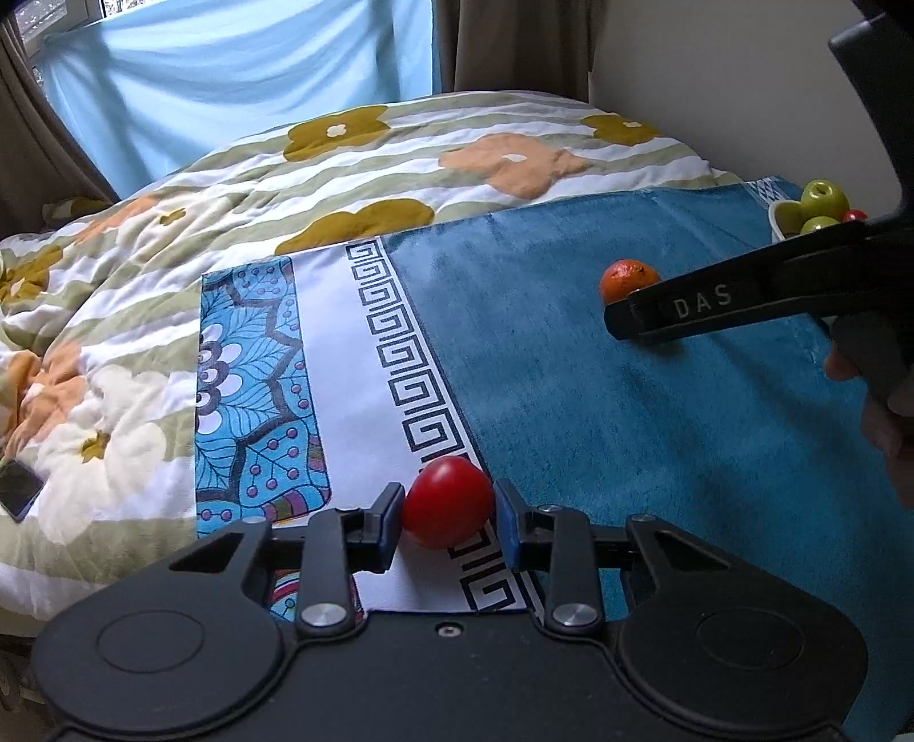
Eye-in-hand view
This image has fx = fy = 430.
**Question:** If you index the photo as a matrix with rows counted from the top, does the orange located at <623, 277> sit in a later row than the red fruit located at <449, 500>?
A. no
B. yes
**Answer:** A

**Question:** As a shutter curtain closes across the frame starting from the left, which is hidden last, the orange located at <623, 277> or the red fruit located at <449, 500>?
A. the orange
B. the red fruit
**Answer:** A

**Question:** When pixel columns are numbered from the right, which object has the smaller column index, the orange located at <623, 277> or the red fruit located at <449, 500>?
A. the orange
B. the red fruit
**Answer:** A

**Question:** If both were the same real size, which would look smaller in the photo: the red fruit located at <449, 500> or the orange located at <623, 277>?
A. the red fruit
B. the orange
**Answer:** B

